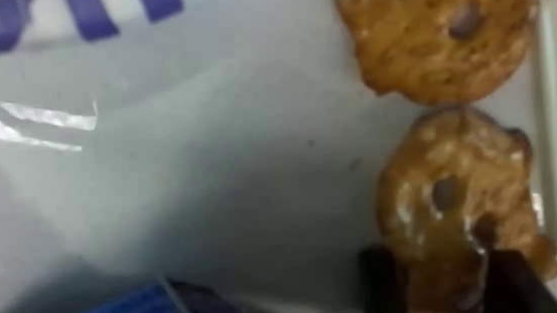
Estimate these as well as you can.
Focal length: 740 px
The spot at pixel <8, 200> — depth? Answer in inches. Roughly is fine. 6 in
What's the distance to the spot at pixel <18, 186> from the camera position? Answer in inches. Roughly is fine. 6 in
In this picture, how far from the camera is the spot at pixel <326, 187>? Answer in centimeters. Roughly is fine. 17 cm
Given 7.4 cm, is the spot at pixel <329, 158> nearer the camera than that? no
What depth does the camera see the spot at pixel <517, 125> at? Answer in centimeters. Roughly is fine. 17 cm
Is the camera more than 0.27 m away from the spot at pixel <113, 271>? no
